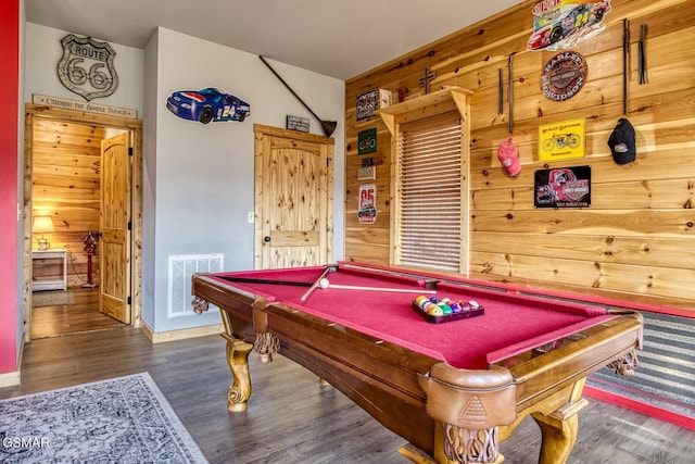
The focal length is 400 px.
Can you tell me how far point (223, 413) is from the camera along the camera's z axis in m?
2.35

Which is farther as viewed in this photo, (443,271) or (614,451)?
(443,271)

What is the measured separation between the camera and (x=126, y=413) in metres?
2.31

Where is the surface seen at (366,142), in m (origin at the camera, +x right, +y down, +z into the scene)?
(0.22, -1.02, 4.62)

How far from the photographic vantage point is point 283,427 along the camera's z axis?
2.21m

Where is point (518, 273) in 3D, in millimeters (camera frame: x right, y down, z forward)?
(1319, 318, 3113)

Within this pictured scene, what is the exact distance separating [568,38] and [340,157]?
2719 millimetres

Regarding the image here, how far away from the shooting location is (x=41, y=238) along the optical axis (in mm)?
6418

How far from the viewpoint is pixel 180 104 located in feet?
12.0

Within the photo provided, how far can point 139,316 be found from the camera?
166 inches

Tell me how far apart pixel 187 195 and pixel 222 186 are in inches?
14.1

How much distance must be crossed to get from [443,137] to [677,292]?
2112mm

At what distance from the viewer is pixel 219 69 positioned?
4047mm

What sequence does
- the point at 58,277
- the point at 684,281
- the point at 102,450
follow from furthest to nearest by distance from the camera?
1. the point at 58,277
2. the point at 684,281
3. the point at 102,450

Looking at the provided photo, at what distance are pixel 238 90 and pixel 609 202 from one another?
347 centimetres

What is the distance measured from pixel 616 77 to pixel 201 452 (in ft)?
10.7

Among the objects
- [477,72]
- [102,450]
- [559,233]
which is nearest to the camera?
[102,450]

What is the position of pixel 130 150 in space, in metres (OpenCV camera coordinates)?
(-2.25, -0.84, 4.18)

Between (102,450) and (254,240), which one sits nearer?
(102,450)

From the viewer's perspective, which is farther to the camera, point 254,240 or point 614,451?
point 254,240

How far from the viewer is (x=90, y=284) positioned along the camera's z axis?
22.1 feet

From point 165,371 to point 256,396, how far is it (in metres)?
0.87

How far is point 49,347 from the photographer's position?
351cm
